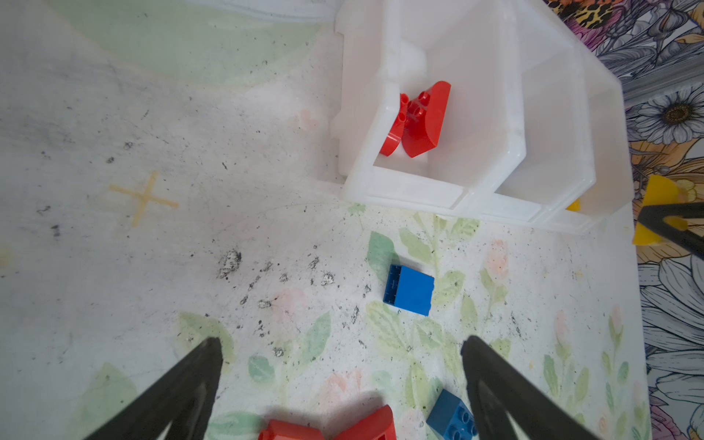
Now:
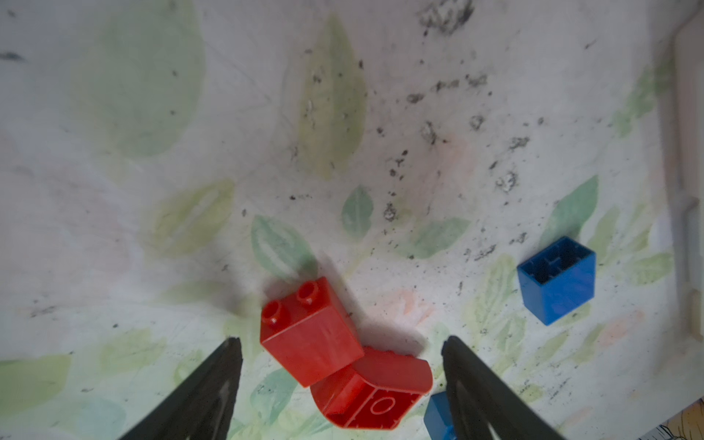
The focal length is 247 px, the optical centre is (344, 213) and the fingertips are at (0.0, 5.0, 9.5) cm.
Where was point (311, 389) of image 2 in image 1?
out of view
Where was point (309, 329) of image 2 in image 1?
out of view
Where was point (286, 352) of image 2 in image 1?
out of view
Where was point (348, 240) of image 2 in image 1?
[267, 386]
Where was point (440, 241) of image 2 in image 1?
[322, 335]
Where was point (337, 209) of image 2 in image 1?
[247, 378]
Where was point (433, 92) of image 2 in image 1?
[251, 290]
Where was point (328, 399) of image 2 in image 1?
out of view
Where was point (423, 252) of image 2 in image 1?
[318, 350]
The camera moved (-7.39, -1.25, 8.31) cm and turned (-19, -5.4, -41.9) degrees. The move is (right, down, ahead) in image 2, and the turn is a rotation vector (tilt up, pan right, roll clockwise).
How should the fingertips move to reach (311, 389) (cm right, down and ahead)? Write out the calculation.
Match in image 1: out of view, so can't triangulate
Depth ≈ 12.4 cm
Right of the camera ≈ -1.6 cm
Down from the camera ≈ 8.3 cm
Offset = (right, down, depth) - fingertips = (-1.6, 8.3, 12.4) - (0.0, 5.0, 9.5) = (-1.6, 3.3, 2.9) cm
Between the fingers? no
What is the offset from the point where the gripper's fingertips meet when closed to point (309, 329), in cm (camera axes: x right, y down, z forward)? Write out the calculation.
Match in image 1: out of view, so can't triangulate
Depth ≈ 9.5 cm
Right of the camera ≈ -1.3 cm
Down from the camera ≈ 4.2 cm
Offset = (right, down, depth) - fingertips = (-1.3, 4.2, 9.5) - (0.0, 5.0, 9.5) = (-1.3, -0.8, 0.0) cm
Between the fingers? yes
